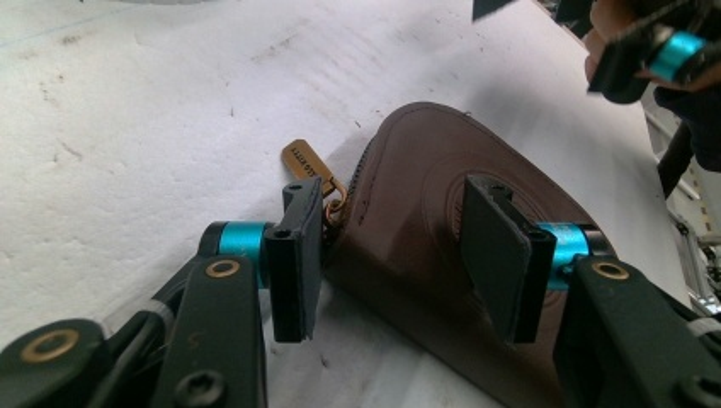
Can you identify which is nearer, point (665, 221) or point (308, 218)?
point (308, 218)

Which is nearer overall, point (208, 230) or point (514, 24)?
point (208, 230)

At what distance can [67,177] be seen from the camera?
8.9 centimetres

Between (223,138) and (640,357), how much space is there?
0.372 ft

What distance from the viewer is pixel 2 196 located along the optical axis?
81 millimetres

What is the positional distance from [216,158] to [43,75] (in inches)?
1.92

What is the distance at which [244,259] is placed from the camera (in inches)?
2.64

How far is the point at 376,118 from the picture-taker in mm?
161

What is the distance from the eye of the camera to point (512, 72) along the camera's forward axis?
10.39 inches

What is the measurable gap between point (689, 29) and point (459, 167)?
0.343 ft

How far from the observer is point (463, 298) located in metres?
0.095

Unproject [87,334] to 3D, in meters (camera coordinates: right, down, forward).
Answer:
(-0.037, 0.018, 0.050)

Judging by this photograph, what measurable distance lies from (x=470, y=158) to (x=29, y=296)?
4.96 inches

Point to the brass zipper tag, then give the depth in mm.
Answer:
(308, 162), 125 mm

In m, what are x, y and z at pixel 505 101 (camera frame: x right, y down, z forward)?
(0.092, -0.065, 0.234)

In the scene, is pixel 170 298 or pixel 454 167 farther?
pixel 454 167

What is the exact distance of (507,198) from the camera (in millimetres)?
89

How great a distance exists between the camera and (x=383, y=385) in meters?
0.101
